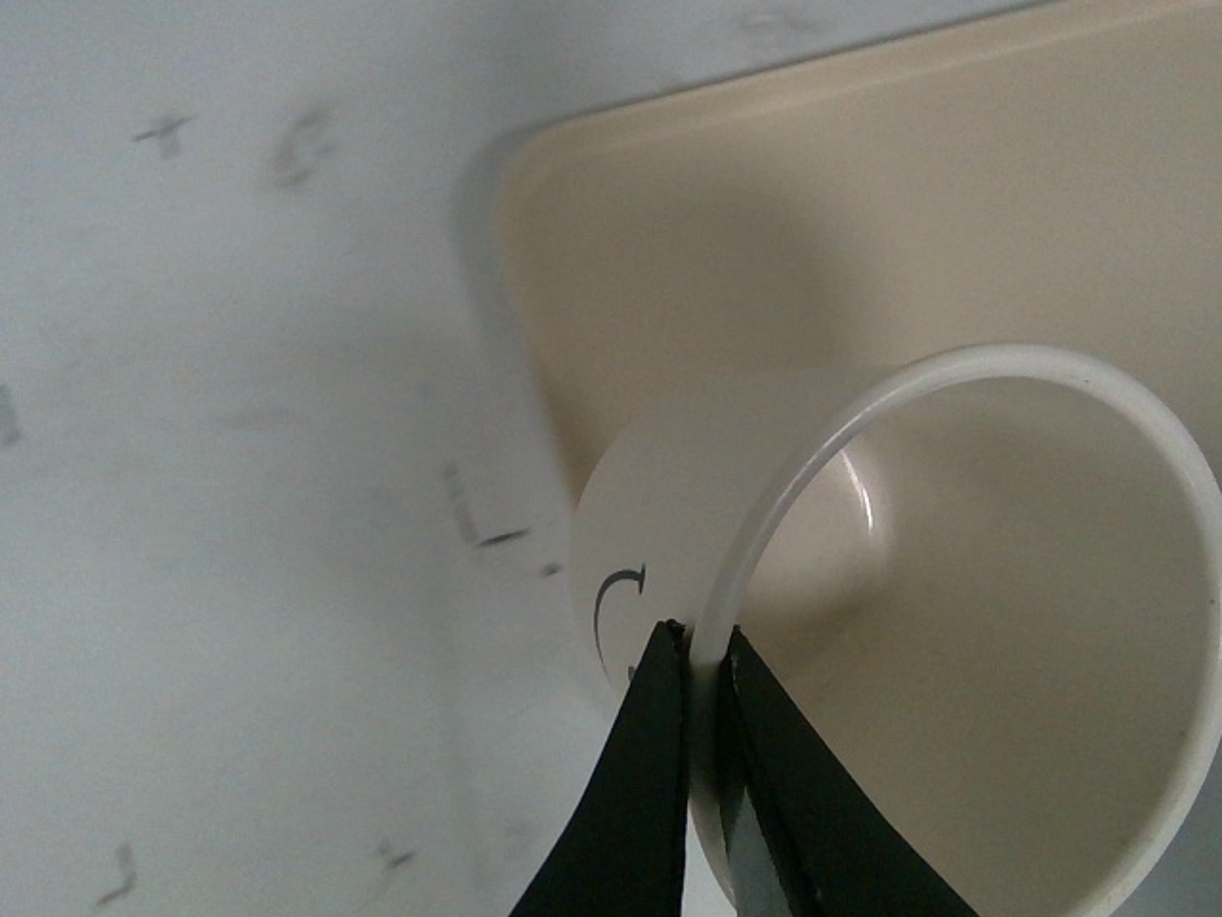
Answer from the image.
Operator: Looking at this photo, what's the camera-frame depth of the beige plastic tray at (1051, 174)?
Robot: 278 millimeters
